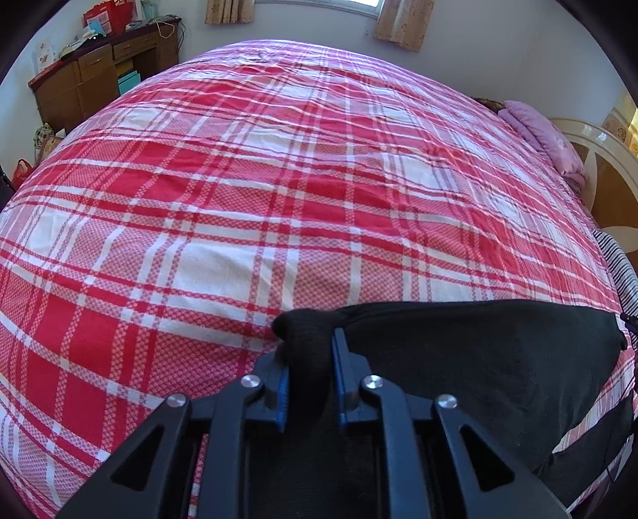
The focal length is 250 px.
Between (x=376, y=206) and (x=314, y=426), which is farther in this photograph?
(x=376, y=206)

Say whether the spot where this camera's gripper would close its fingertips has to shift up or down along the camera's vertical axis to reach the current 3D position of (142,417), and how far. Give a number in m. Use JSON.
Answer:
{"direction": "down", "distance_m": 0.030}

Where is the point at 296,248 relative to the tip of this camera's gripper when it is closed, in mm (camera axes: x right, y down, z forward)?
(-8, -48, 7)

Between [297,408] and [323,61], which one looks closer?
[297,408]

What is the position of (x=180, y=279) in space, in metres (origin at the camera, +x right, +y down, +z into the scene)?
(-0.067, 0.004, 0.112)

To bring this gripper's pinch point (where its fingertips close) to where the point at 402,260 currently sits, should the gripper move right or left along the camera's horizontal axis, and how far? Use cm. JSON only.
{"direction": "right", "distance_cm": 6.0}

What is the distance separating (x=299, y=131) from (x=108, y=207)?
188mm

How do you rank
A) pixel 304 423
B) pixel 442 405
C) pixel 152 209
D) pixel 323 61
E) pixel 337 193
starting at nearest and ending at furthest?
pixel 442 405, pixel 304 423, pixel 152 209, pixel 337 193, pixel 323 61

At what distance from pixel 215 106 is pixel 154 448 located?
29.2 centimetres

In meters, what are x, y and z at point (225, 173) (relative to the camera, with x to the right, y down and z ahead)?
(-0.064, -0.073, 0.164)

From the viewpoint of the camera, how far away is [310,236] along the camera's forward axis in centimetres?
14.4

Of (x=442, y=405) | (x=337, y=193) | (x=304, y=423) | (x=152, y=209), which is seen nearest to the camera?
(x=442, y=405)

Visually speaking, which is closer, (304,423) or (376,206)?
(304,423)

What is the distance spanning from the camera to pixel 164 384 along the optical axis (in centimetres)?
8.6

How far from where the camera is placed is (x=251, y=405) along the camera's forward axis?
0.07 meters

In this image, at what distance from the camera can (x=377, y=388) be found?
7.5 centimetres

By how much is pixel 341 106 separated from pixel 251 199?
0.750ft

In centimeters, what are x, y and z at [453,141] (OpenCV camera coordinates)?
(22.9, -20.9, 30.3)

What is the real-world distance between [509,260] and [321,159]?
0.21m

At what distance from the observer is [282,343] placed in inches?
4.00

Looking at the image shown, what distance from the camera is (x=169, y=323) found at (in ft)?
0.33

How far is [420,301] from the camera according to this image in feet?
0.46

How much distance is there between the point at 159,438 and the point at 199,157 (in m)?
0.19

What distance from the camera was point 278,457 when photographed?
0.08 m

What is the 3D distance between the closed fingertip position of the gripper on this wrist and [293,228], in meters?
0.06

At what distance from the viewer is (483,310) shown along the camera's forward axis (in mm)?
138

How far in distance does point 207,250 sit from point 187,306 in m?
0.03
